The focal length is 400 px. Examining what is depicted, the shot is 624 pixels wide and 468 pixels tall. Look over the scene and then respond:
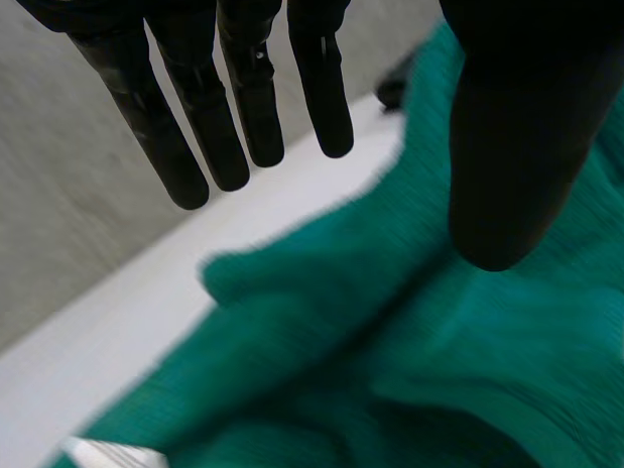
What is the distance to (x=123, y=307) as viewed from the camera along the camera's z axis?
0.474m

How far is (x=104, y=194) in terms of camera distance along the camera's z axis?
0.617 m

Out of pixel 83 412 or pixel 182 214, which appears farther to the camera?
pixel 182 214

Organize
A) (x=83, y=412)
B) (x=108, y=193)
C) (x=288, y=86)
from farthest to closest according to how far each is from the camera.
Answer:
1. (x=288, y=86)
2. (x=108, y=193)
3. (x=83, y=412)

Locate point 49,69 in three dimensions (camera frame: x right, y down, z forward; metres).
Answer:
(-0.374, -0.236, 0.563)

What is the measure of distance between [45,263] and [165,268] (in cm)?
20.4

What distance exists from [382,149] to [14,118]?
0.505m

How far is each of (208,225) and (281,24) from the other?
1.503 feet

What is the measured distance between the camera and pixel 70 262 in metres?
0.594

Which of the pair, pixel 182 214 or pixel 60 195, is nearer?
pixel 60 195

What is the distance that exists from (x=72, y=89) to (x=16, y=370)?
1.287 ft

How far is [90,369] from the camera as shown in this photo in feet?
1.217

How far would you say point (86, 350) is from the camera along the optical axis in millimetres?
414

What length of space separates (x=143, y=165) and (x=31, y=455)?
0.455m

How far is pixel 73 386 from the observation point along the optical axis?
0.357 meters

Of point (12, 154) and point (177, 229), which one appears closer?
point (12, 154)

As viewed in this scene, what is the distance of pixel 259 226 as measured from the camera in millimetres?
488

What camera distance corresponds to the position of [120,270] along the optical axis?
62.9 centimetres

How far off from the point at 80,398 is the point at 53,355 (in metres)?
0.146

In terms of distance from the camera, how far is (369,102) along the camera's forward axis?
32.70 inches

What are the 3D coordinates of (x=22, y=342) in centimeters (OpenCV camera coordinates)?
(-40.4, 15.1, 55.0)

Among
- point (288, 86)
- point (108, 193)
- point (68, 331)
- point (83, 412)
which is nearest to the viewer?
point (83, 412)

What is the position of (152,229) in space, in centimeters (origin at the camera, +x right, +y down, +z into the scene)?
(-26.7, -0.8, 66.5)
